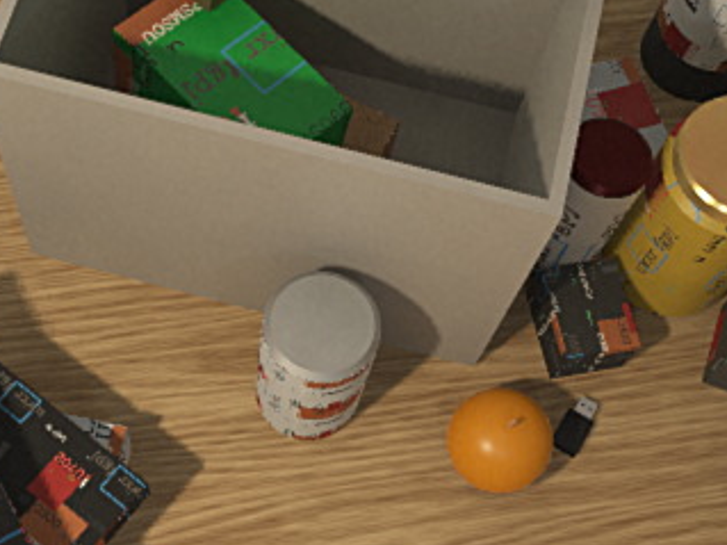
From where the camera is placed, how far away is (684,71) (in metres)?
0.895

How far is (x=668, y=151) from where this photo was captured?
0.750 metres

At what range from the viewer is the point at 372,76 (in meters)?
0.895

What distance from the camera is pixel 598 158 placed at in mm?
737
